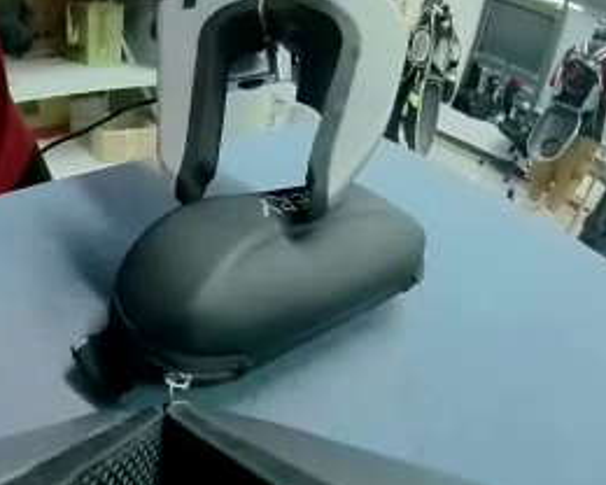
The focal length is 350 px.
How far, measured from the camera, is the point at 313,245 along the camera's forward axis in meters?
0.13

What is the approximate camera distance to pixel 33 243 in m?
0.16

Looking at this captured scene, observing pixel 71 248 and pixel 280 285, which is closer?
pixel 280 285

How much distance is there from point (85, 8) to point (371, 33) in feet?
5.76

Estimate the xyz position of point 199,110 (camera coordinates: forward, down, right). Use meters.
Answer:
(0.131, -0.053, -0.039)

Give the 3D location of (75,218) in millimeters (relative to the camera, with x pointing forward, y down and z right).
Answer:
(189, -16, -141)

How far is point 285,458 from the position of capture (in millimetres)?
76

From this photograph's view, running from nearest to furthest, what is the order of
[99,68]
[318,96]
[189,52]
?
[189,52], [318,96], [99,68]

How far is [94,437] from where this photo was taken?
73 mm

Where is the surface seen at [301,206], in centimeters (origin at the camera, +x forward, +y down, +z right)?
(14.0, -1.4, 0.0)

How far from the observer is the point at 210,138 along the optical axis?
14.1 centimetres

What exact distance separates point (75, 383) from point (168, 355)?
52mm

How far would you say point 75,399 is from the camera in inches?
4.22

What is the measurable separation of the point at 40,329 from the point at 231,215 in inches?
3.96

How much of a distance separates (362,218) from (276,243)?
0.161 feet

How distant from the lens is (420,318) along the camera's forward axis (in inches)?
8.91

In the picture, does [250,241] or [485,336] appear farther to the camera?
[485,336]

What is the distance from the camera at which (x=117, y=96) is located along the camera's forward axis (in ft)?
5.16

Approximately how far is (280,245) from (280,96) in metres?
2.65

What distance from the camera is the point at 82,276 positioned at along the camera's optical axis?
15.6cm

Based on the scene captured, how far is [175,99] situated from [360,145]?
7.5 cm

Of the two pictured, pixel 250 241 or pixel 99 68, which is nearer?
pixel 250 241

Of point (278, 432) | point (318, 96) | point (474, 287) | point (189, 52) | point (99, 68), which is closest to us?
point (278, 432)
